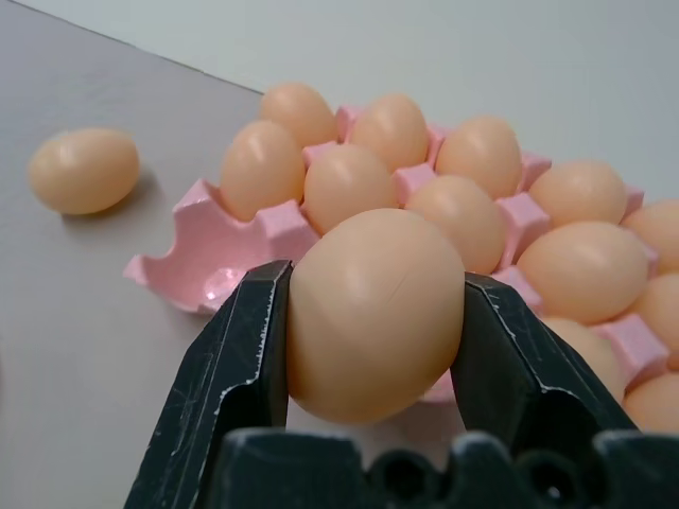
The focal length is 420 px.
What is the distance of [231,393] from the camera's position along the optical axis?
60mm

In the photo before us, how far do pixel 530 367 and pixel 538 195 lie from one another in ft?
0.467

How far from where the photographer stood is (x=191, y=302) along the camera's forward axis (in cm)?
16.5

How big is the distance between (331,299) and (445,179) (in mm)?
108

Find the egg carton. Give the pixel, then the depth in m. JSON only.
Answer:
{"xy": [191, 246], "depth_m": 0.182}

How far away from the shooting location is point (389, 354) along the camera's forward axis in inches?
3.06

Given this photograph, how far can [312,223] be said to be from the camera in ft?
0.585

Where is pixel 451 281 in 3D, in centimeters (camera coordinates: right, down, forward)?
(2.4, 0.6, 8.5)

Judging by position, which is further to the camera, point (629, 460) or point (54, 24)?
point (54, 24)

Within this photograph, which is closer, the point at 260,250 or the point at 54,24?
the point at 260,250

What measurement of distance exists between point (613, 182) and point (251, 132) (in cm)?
16.1

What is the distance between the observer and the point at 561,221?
17.5 centimetres

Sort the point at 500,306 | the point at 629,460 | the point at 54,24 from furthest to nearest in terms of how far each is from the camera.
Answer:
the point at 54,24
the point at 500,306
the point at 629,460

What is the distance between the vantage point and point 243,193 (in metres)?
0.185

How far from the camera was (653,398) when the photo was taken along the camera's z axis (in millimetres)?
135

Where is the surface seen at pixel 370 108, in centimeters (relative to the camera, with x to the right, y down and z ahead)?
(1.9, -7.3, 21.0)

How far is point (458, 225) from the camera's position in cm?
16.0

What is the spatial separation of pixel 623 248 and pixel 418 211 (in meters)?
0.076
